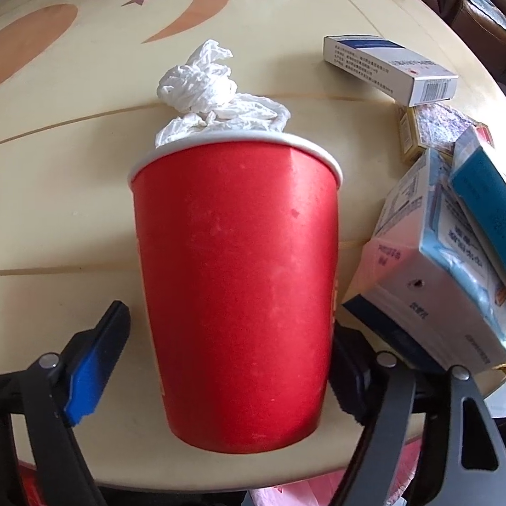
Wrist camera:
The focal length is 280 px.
The depth of the white box located at (x=389, y=68) is 124 millimeters.
Of the red cup located at (x=238, y=286) and the crumpled tissue located at (x=215, y=93), the shallower in depth is the red cup.
The real width of the red cup located at (x=238, y=286) is roughly 58 millimeters.
